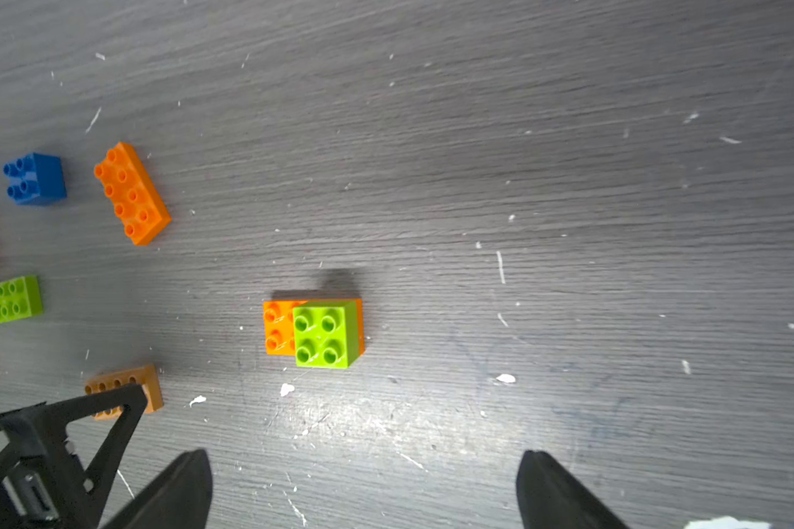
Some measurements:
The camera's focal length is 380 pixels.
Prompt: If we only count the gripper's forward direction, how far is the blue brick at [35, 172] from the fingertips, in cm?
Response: In the gripper's forward direction, the gap from the tips to the blue brick at [35, 172] measures 21.7cm.

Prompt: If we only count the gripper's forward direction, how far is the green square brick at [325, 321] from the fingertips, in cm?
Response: In the gripper's forward direction, the gap from the tips to the green square brick at [325, 321] measures 10.3cm.

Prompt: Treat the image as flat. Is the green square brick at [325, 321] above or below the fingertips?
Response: In the image, the green square brick at [325, 321] is above the fingertips.

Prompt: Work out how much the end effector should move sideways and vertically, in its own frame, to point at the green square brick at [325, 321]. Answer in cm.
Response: In the gripper's frame, pointing the fingers straight at the green square brick at [325, 321] calls for a shift of 2.9cm to the left and 3.3cm down.

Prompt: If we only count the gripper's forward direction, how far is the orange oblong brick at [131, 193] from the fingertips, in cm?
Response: In the gripper's forward direction, the gap from the tips to the orange oblong brick at [131, 193] measures 19.2cm.

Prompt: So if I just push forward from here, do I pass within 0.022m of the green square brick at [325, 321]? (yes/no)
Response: no

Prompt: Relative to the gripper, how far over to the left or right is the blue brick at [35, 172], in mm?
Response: Taken left-right from the claw, the blue brick at [35, 172] is located 262mm to the left.

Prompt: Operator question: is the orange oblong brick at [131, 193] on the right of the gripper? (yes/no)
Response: no

